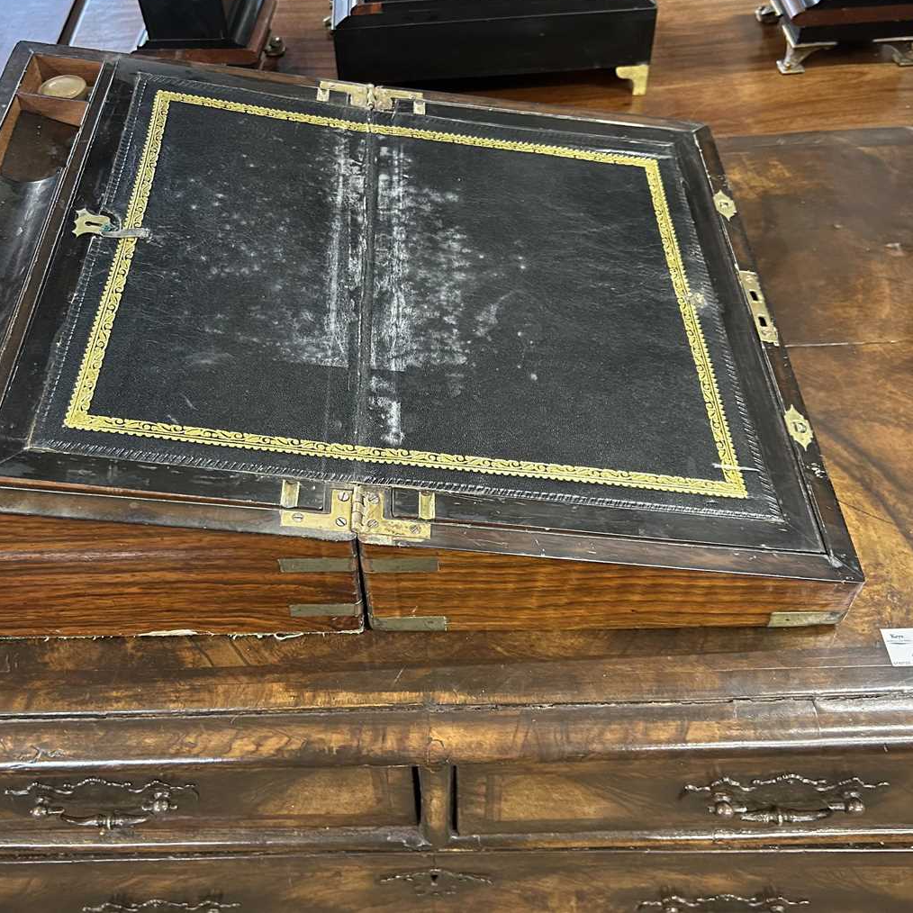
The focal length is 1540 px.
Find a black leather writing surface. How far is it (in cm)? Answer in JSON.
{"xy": [392, 305], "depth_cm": 79.4}
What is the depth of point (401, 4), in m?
1.05
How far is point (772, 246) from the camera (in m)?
0.93
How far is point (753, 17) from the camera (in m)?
1.18
